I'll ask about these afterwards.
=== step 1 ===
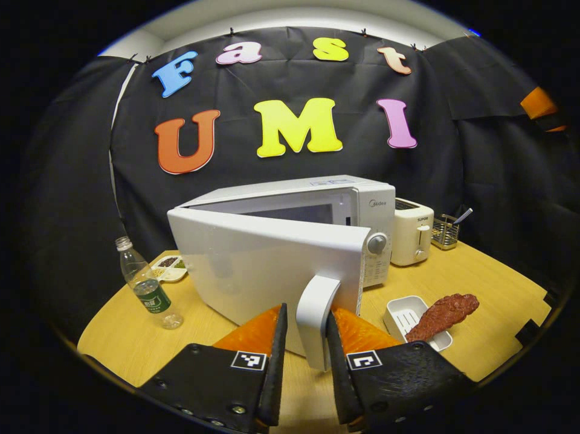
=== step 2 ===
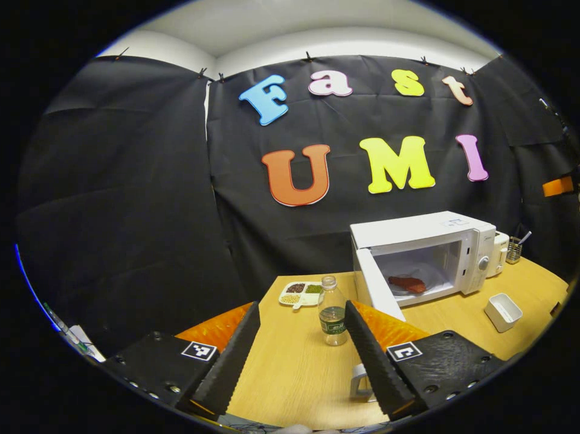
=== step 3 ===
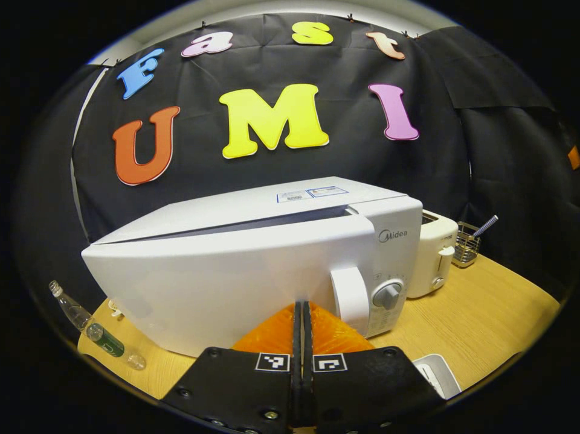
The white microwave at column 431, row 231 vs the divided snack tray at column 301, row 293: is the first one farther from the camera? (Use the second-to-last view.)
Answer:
no
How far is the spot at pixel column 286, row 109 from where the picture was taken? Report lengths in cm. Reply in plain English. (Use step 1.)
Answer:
About 71.0 centimetres.
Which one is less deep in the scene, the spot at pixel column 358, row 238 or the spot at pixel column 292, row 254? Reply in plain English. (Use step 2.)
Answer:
The spot at pixel column 358, row 238 is nearer.
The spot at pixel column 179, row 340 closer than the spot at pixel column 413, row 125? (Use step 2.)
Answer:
yes
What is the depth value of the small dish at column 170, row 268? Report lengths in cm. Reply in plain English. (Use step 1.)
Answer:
Depth: 50.6 centimetres.
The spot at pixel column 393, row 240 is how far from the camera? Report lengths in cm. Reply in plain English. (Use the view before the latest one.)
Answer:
It's 38.2 centimetres away.
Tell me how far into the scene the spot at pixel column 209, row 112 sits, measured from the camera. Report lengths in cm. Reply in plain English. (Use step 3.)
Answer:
Estimated at 53.0 centimetres.
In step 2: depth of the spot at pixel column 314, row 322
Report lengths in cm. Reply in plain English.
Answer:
Close to 44.6 centimetres.
